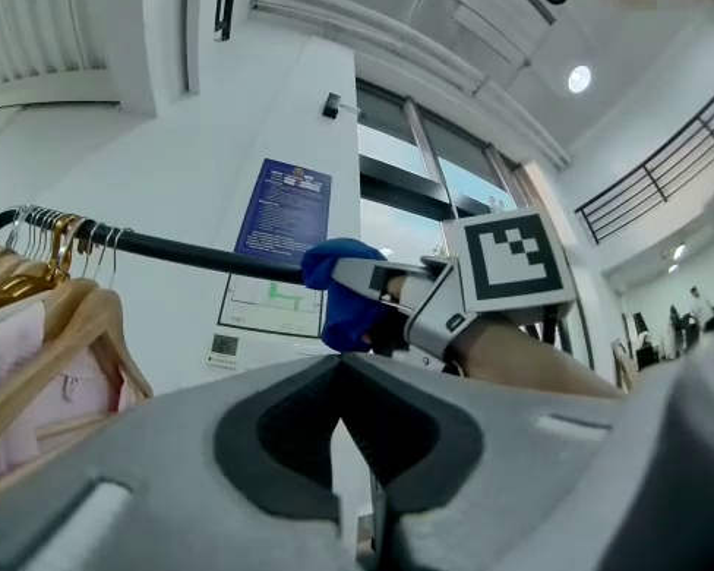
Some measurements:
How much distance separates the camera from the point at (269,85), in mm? 921 mm
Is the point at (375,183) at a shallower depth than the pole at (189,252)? no
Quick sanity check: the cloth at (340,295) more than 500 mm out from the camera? no
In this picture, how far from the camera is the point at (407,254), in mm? 1398 mm
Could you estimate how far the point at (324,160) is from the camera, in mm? 882 mm
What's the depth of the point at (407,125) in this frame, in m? 2.204 m
